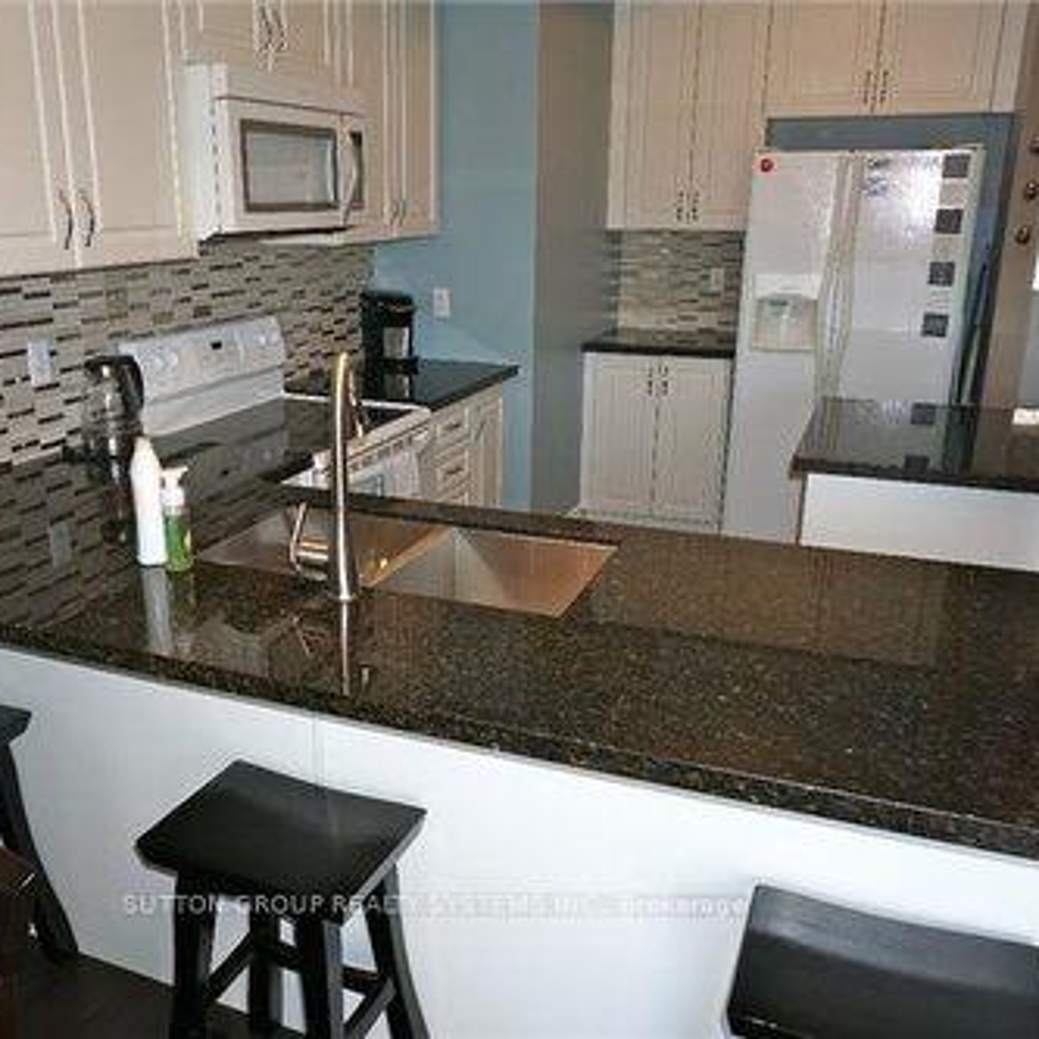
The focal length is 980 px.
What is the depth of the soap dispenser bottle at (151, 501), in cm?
171.6
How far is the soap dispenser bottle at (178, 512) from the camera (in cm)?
170.3
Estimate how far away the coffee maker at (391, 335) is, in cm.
376.2
